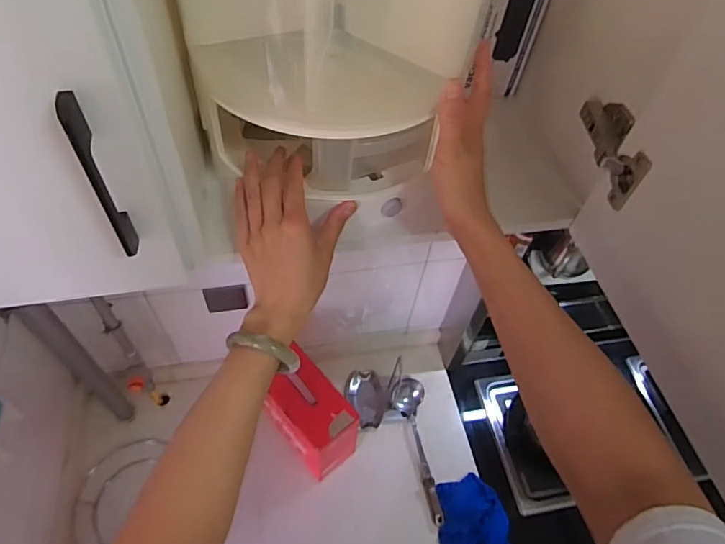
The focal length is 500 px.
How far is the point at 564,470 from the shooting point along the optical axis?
0.398 meters

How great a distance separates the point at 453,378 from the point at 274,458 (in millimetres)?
517

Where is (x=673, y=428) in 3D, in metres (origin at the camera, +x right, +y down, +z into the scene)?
(0.276, 0.139, 0.453)

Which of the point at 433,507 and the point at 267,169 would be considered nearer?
the point at 267,169

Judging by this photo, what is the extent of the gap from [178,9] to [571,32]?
0.439 metres

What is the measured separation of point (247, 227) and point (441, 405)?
3.250 feet

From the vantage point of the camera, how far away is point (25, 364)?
1.011m

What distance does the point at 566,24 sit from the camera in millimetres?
585

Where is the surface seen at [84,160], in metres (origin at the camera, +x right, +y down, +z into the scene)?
(-0.183, -0.074, 0.324)

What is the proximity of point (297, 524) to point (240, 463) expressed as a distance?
870 millimetres

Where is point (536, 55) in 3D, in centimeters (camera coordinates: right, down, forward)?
(21.7, -27.1, 62.4)

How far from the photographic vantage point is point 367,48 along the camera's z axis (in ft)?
1.522

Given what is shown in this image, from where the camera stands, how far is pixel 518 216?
714 millimetres

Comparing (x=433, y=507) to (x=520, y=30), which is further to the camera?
(x=433, y=507)

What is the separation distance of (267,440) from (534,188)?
88.2cm

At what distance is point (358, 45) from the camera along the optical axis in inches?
18.31

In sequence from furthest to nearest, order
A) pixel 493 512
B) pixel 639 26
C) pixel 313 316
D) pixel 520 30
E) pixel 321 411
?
pixel 313 316, pixel 493 512, pixel 321 411, pixel 520 30, pixel 639 26

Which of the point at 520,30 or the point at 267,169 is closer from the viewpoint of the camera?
the point at 267,169

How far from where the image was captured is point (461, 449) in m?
1.269

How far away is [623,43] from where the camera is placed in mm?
547

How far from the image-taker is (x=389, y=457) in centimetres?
124.5

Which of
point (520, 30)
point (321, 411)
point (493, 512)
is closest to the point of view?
point (520, 30)

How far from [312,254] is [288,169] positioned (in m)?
0.087
